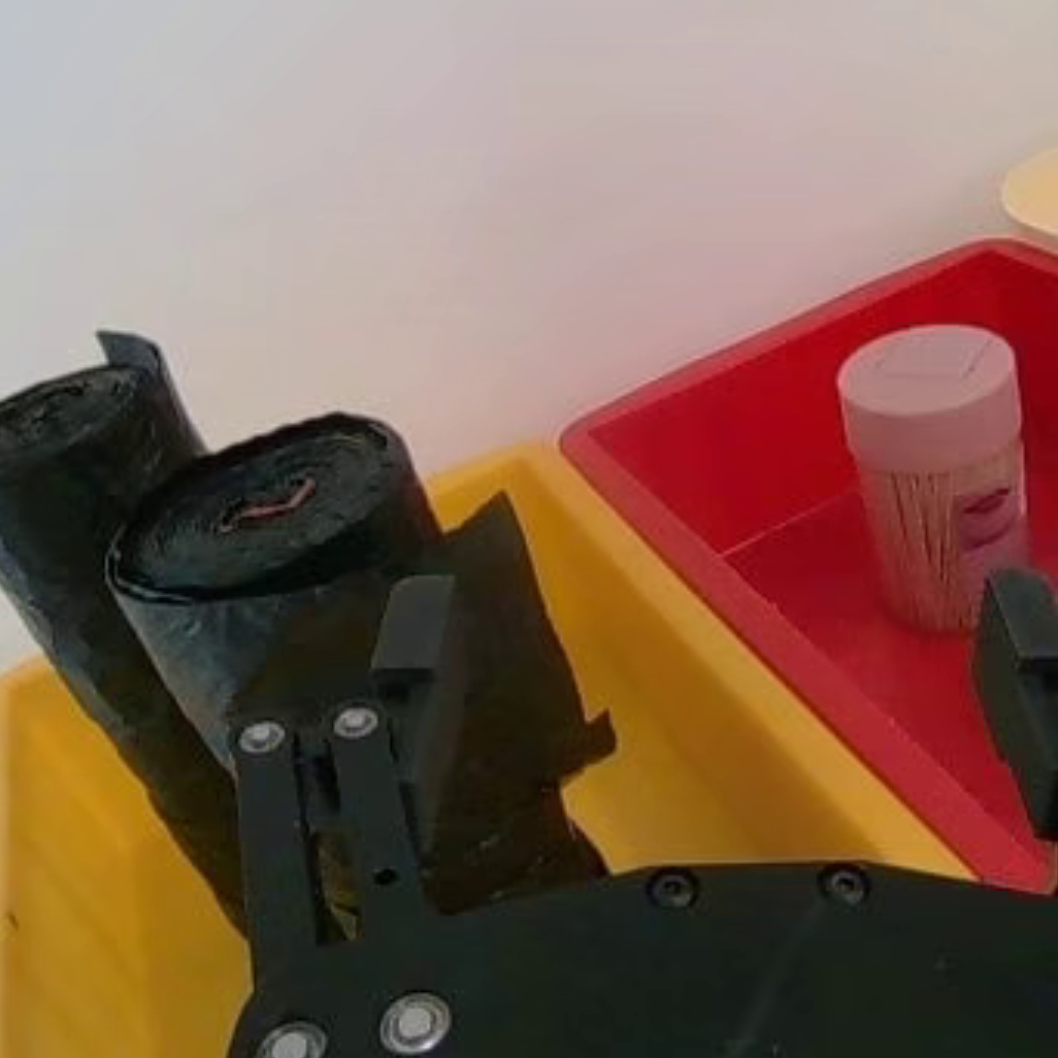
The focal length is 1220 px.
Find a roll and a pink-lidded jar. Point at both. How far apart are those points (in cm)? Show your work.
Roll: at (41, 477), depth ≈ 23.5 cm
Pink-lidded jar: at (929, 394), depth ≈ 35.2 cm
Offset in the image plane ≈ 19.5 cm
Depth offset = 35.2 - 23.5 = 11.7 cm
Straight-line distance = √(offset in the image plane² + depth offset²) = √(19.5² + 11.7²) = 22.7 cm
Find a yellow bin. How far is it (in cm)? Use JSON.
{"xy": [103, 966], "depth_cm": 31.7}
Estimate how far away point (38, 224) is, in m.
0.370
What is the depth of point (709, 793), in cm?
34.5
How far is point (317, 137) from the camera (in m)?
0.394
